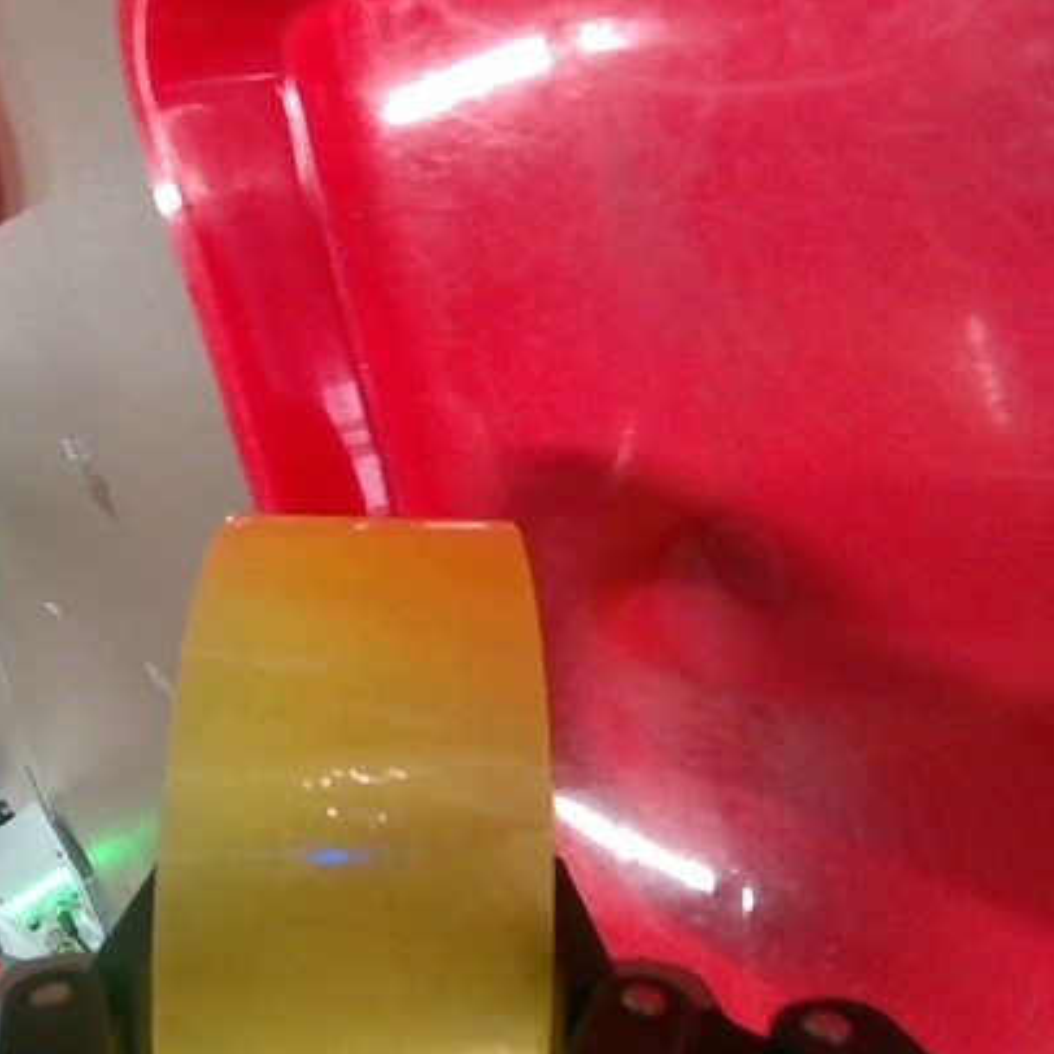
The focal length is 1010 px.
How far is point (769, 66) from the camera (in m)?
0.14
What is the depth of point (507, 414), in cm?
21.3
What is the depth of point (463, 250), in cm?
20.4
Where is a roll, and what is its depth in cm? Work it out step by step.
Pixel: (356, 774)
Edge pixels: (159, 838), (551, 838)
Size in pixels = 551 − 159 = 392 px
Real size ≈ 4.9 cm
Distance = focal length × real size ÷ size in pixels = 1010 × 4.9 ÷ 392 = 12.6 cm
